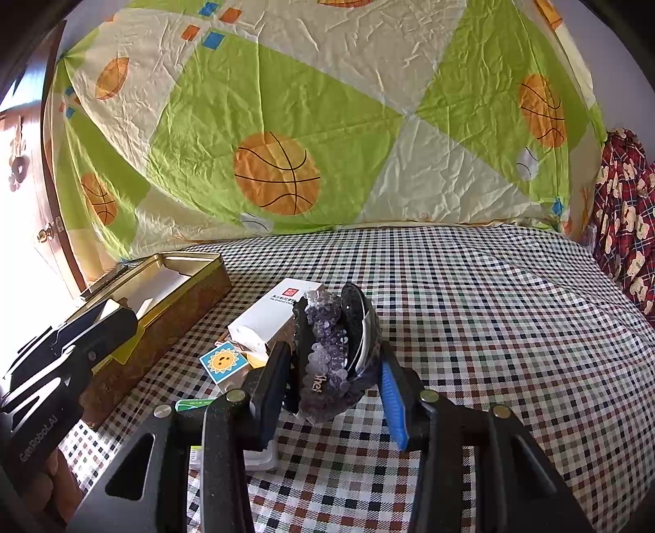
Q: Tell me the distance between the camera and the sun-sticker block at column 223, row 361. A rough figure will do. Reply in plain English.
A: Around 7 inches.
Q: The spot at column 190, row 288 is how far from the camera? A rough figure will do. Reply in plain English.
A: Roughly 10 inches.
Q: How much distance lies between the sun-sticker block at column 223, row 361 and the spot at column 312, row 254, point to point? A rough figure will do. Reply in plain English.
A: It's about 10 inches.
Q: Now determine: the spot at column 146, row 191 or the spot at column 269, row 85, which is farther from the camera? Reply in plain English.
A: It's the spot at column 146, row 191.
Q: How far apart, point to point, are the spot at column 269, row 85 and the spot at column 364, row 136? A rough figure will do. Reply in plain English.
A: About 7 inches, straight-line.
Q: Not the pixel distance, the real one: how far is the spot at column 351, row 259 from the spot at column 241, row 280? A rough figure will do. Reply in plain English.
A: About 7 inches, straight-line.
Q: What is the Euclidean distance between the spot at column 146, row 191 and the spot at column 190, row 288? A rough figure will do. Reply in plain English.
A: 15 inches or so.
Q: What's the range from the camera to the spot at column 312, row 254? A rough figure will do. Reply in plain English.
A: Roughly 16 inches from the viewpoint.
